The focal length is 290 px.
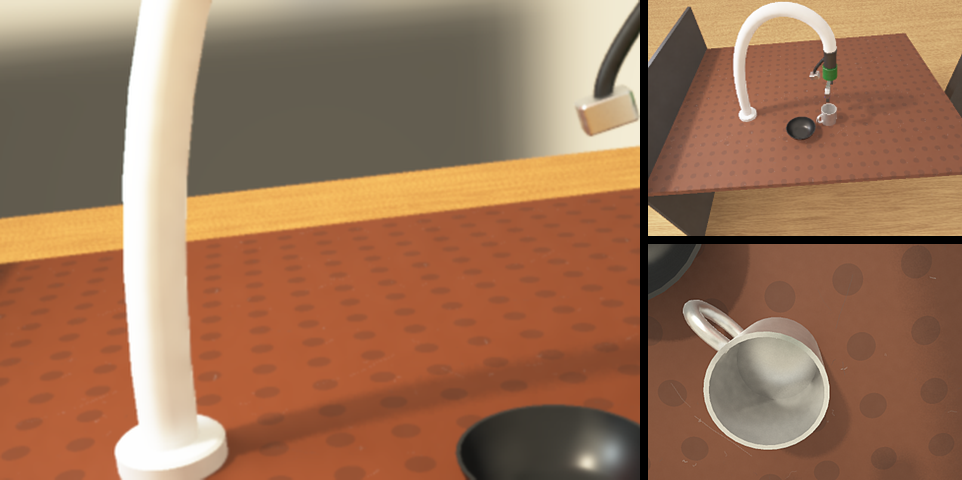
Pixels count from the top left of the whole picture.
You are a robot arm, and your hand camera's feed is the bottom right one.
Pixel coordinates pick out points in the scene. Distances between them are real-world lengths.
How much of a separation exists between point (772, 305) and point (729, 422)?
0.102m

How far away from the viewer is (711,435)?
0.267 meters

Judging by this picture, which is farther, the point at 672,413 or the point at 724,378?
the point at 672,413

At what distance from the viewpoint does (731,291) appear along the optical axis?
0.237 m

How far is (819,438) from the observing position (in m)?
0.270

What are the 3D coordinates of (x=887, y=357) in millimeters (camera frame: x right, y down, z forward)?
(71, -4, 252)

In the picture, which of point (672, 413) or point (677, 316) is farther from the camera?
point (672, 413)

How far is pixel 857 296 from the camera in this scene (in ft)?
0.784

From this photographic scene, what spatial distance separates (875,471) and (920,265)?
190 millimetres

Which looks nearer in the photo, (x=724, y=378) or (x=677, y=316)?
(x=724, y=378)

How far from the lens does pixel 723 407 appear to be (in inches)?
7.47

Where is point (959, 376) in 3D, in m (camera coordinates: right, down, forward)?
(0.137, 0.013, 0.257)

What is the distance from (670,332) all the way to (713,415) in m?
0.105

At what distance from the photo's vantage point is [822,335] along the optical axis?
24.6 centimetres

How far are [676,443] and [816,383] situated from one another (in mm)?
145

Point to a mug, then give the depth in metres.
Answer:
[761,378], 0.250 metres

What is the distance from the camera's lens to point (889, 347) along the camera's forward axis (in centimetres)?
25.0

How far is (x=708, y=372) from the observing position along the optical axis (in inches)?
6.63
